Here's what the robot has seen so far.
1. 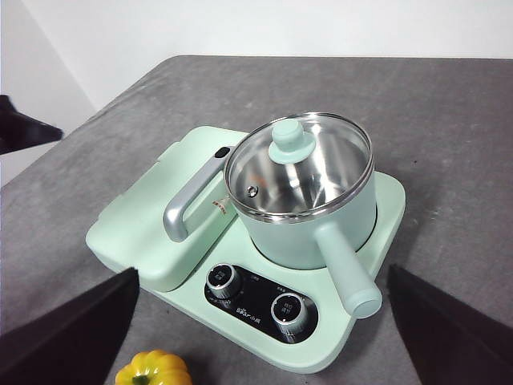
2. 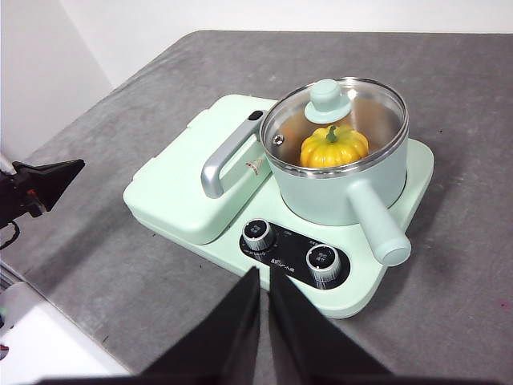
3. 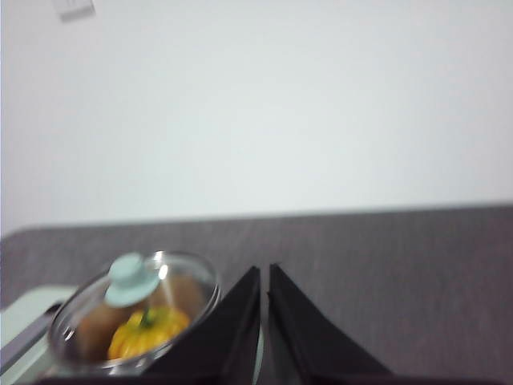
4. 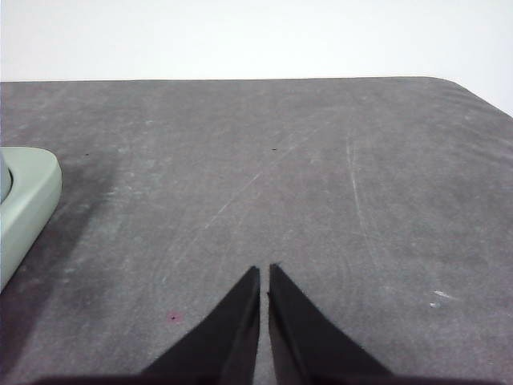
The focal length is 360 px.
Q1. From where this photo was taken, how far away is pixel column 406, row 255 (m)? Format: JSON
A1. {"result_m": 0.302}

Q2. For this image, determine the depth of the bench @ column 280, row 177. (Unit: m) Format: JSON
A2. {"result_m": 0.400}

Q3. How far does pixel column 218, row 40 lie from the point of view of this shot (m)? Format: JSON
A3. {"result_m": 0.649}

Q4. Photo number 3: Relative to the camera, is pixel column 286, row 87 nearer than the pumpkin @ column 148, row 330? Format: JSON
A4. {"result": false}

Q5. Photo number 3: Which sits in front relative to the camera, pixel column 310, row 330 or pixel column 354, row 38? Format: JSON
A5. {"result": "pixel column 310, row 330"}

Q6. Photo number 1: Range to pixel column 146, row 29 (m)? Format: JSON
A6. {"result_m": 1.051}

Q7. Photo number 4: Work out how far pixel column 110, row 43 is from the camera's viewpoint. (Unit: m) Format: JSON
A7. {"result_m": 0.637}

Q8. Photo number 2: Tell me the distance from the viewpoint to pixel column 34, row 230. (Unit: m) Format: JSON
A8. {"result_m": 0.634}

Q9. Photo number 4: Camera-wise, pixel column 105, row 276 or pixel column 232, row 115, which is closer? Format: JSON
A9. {"result": "pixel column 105, row 276"}

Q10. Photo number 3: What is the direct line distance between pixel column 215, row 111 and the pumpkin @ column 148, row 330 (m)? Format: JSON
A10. {"result_m": 0.494}

